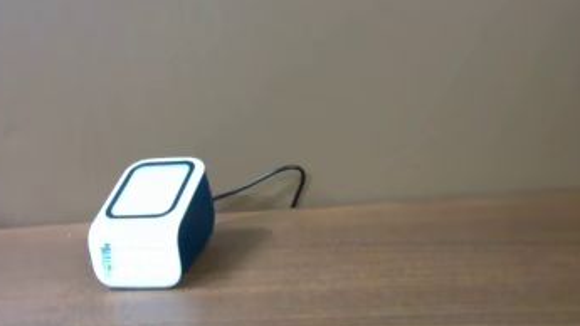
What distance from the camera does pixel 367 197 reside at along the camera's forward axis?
0.641 m

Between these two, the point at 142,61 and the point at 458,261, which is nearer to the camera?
the point at 458,261

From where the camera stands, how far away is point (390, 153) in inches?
24.25

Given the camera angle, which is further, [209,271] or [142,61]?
[142,61]

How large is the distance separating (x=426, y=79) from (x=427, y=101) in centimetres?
2.4

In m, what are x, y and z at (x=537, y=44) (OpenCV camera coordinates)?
(0.256, -0.124, 0.545)

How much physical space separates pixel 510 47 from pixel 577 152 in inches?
5.59

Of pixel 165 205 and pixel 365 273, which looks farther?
pixel 165 205

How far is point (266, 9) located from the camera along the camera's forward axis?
0.589 metres

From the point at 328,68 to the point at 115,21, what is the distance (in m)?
0.231

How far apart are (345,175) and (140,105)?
244 millimetres

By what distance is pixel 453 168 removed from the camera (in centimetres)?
60.8

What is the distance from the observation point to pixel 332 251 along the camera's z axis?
21.29 inches

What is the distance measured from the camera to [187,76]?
2.073 feet

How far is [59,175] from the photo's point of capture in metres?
0.708

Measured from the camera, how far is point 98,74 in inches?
25.65

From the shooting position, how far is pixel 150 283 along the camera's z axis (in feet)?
1.717

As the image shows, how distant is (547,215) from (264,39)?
0.351 meters

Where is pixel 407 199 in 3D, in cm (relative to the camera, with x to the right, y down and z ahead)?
(14.0, 4.2, 63.1)

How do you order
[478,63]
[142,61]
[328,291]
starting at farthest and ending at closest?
1. [142,61]
2. [478,63]
3. [328,291]

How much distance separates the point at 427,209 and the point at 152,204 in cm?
28.8

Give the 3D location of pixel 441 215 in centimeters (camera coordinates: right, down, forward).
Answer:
(16.6, 5.7, 57.7)

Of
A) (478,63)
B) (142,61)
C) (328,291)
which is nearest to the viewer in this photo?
(328,291)
